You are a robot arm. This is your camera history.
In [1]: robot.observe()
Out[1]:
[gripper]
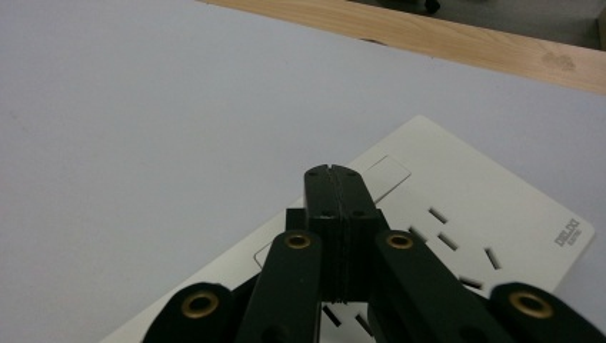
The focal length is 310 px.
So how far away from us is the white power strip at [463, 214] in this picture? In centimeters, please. 12.0
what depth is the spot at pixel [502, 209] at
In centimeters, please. 12.2
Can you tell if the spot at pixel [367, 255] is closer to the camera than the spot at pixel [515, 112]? Yes.
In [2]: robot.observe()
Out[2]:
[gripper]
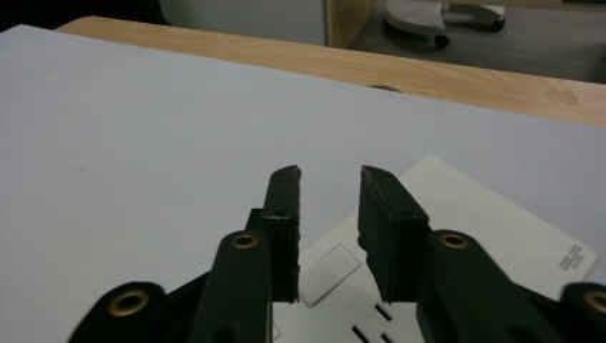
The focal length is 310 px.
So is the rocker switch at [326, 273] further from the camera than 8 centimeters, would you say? Yes.
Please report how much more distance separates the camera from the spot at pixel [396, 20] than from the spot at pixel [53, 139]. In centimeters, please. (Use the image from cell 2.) 131.3
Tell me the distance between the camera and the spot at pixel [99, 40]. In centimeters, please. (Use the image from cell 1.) 24.9
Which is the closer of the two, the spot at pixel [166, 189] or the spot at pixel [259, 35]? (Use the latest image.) spot at pixel [166, 189]
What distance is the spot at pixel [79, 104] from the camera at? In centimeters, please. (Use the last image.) 29.7
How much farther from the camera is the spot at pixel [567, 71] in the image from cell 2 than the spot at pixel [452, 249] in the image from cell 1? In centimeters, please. 120.2
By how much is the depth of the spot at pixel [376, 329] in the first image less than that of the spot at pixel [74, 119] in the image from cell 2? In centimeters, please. 20.9
